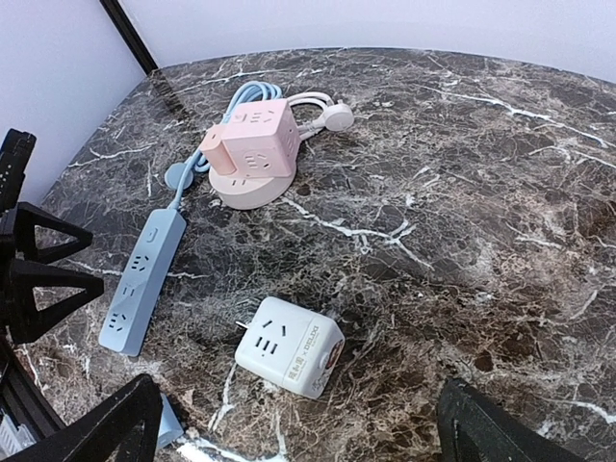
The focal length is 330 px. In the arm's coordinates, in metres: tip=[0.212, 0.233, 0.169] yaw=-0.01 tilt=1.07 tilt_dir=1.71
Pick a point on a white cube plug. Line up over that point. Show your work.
White cube plug: pixel (289, 349)
Where the gripper would land: (356, 417)
Offset right in the image ≈ -0.035 m
Offset up in the image ≈ 0.046 m
Image right, in the arm's axes = (cos(yaw), sin(yaw)) = (cos(-0.01), sin(-0.01)) = (1.000, -0.010)
Image up, in the arm's axes = (-sin(yaw), cos(yaw)) = (0.010, 1.000)
Move = offset right × image right + offset up × image up = -0.035 × (1.000, -0.010) + 0.046 × (0.010, 1.000) = (-0.035, 0.046) m
New position = tip + move = (0.212, 0.233) + (-0.035, 0.046) = (0.177, 0.279) m
Length of the move = √((-0.035)² + 0.046²) = 0.058 m
Lined up before the move (within 0.02 m)? 0.058 ≥ 0.02, so no
